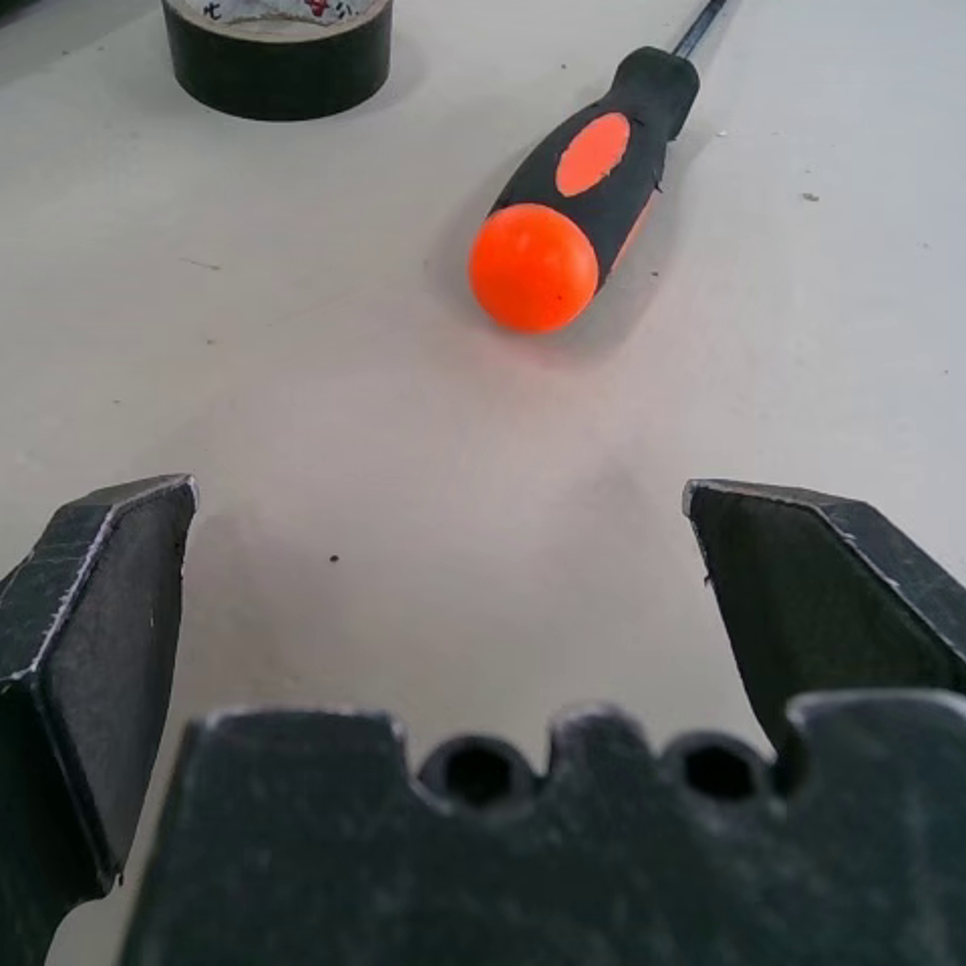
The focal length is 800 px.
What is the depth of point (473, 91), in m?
0.200
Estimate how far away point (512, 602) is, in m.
0.119
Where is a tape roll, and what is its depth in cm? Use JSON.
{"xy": [274, 43], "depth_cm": 17.2}
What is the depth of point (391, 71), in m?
0.202
